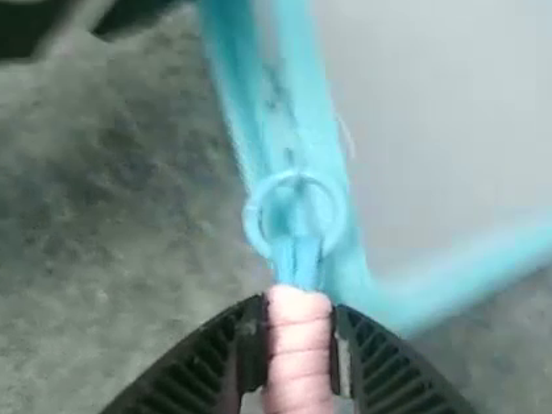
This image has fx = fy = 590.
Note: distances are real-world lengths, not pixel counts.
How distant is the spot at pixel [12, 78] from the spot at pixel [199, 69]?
Approximately 68 mm
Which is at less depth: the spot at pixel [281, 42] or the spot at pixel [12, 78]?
The spot at pixel [281, 42]
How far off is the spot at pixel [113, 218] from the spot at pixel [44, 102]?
Approximately 50 mm
